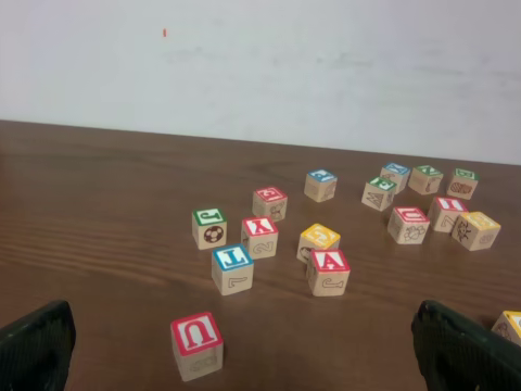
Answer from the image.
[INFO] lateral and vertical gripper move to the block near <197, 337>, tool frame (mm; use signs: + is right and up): -30, -124
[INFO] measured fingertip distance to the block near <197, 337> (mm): 166
